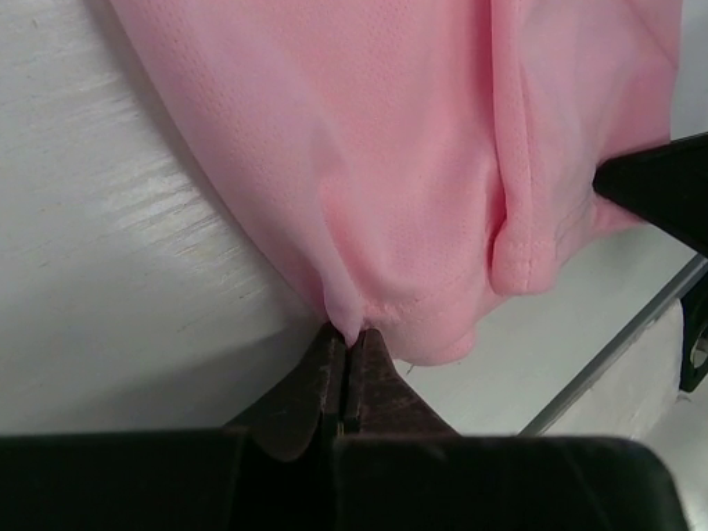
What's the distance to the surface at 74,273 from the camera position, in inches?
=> Approximately 4 inches.
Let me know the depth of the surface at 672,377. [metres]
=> Depth: 0.32 metres.
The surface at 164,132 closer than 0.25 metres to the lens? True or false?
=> True.
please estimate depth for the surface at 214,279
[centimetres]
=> 12 centimetres.
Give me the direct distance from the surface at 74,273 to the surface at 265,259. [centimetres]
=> roughly 4 centimetres
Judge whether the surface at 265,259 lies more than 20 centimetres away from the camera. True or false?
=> False.
